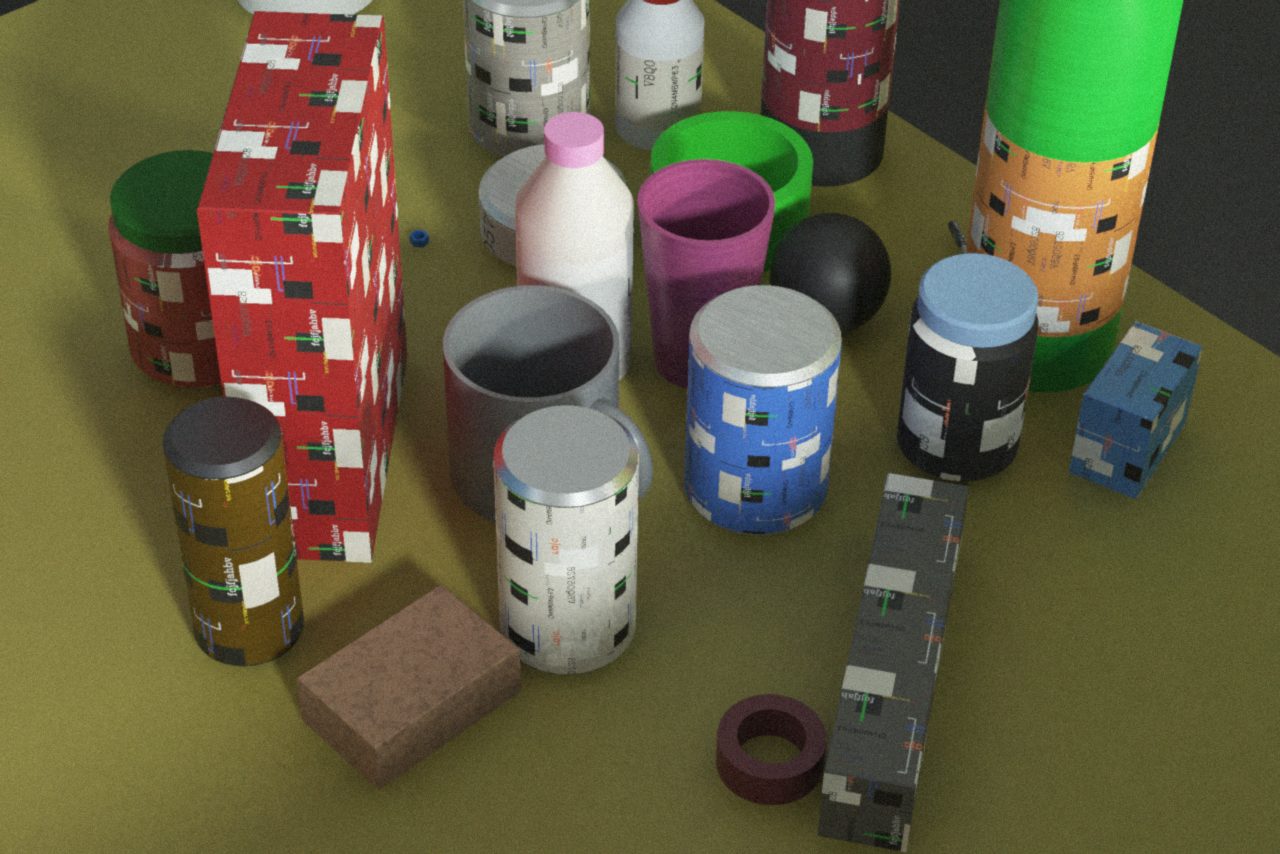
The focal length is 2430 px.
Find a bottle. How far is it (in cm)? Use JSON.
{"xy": [578, 223], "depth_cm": 123.2}
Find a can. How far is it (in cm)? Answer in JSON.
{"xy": [567, 538], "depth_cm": 109.3}
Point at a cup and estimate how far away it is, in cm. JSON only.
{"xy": [693, 264], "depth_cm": 124.0}
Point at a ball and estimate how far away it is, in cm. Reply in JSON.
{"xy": [834, 266], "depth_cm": 129.9}
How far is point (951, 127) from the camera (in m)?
2.50
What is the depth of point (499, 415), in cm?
118.2
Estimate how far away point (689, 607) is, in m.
1.20
